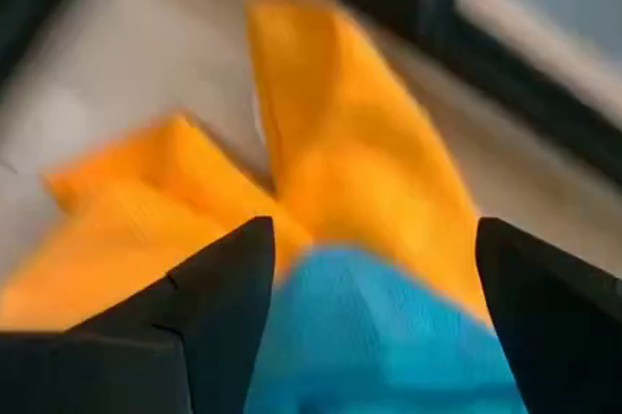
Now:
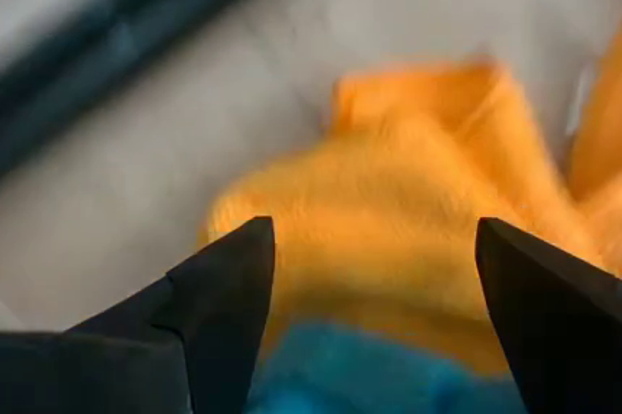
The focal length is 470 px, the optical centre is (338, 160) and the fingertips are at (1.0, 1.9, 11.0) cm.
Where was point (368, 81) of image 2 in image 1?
[84, 161]
